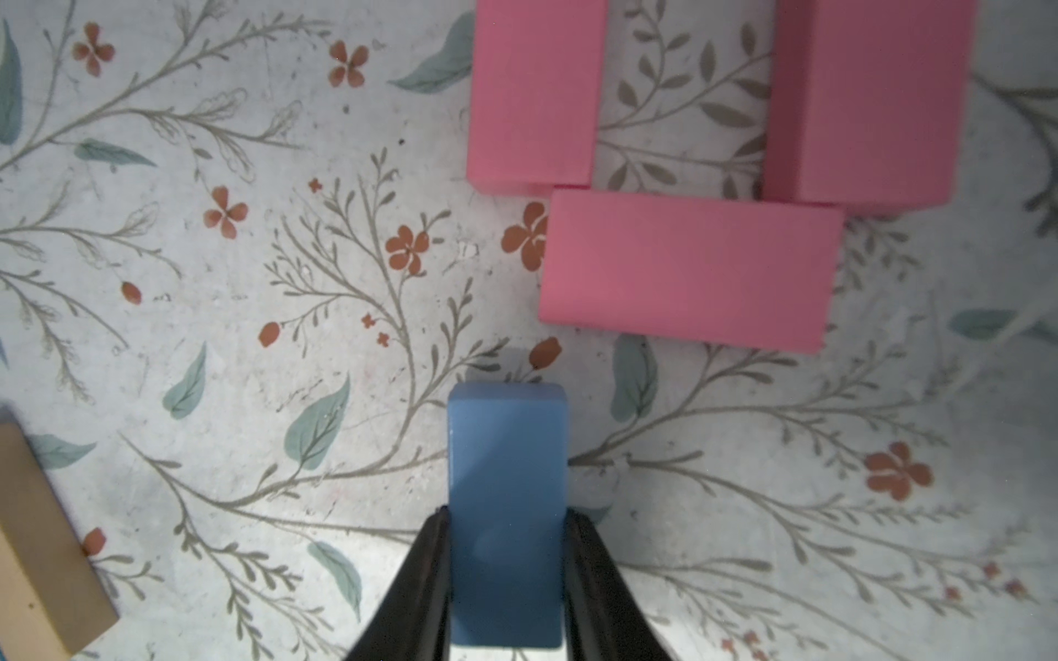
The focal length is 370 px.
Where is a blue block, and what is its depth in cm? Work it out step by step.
Location: (508, 421)
Endpoints: (450, 513), (564, 516)
Apparent size = sqrt((564 - 450)^2 + (516 - 513)^2) = 114 px
Actual size: about 2.7 cm
Depth = focal length * actual size / apparent size = 370 * 2.7 / 114 = 8.8 cm
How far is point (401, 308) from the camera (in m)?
0.11
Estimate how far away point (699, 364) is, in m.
0.10
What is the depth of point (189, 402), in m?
0.12
